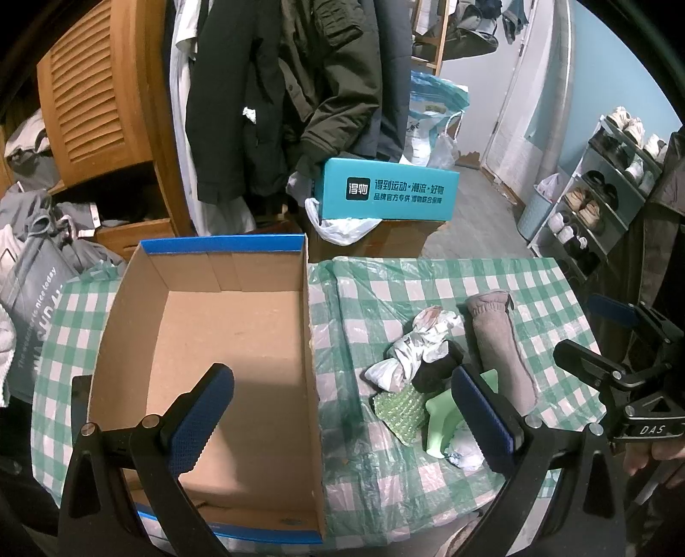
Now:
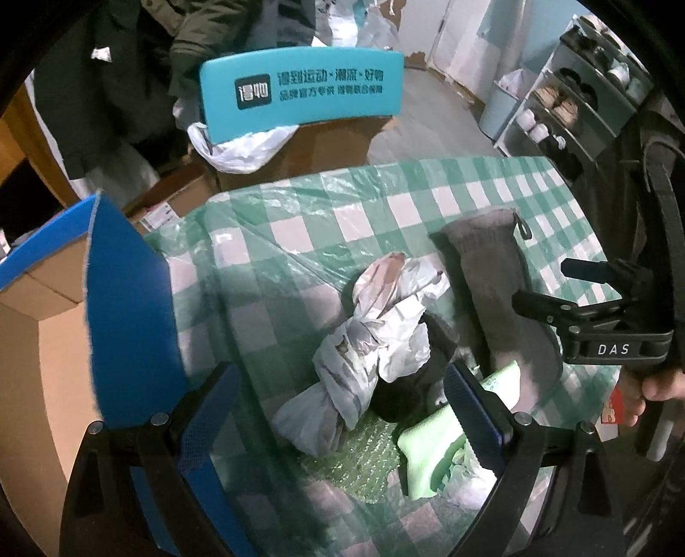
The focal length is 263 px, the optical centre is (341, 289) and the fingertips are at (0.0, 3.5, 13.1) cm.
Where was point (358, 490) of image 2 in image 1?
[399, 430]
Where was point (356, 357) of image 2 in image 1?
[413, 347]
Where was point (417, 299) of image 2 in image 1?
[445, 324]
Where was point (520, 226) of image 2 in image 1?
[512, 303]
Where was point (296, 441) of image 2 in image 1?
[379, 380]
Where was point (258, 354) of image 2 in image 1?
[357, 345]
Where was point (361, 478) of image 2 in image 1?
[402, 423]
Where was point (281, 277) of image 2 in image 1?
[374, 311]
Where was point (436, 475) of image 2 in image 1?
[444, 443]
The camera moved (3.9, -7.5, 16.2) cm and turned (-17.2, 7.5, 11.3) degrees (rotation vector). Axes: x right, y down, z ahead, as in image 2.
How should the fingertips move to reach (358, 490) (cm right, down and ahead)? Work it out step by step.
Same point in image 1: (399, 430)
Lens distortion: too large to triangulate
Estimated depth ≈ 14.2 cm
Right of the camera ≈ 1.2 cm
Down from the camera ≈ 13.9 cm
Offset = (right, down, depth) − fingertips = (1.2, 13.9, 14.2) − (0.0, 3.5, 13.1) = (1.2, 10.4, 1.1) cm
Is that point where the fingertips would close? no
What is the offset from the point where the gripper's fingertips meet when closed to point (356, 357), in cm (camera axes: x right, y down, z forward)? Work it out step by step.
Same point in image 1: (413, 347)
Lens distortion: small
Without the rotation = (413, 347) rotated by (17.2, -7.5, -11.3) degrees = (378, 256)
Disparity in y = 256 − 357 = -101 px
Pixels from centre = 256 − 289 = -33 px
Depth = (focal length × move down − pixels from centre × move ahead) / disparity = (263 × (-7.5) − (-33) × 16.2) / (-101) = (-1972.5 − (-534.6)) / (-101) = -1437.9 / (-101) = 14.2 cm
Right of the camera = (x − centre x) × depth / focal length = (356 − 341) × 14.2 / 263 = 0.8 cm
Down from the camera = (y − centre y) × depth / focal length = (357 − 289) × 14.2 / 263 = 3.7 cm
Offset = (right, down, depth) − fingertips = (0.8, 3.7, 14.2) − (0.0, 3.5, 13.1) = (0.8, 0.2, 1.1) cm
Is that point where the fingertips would close? maybe
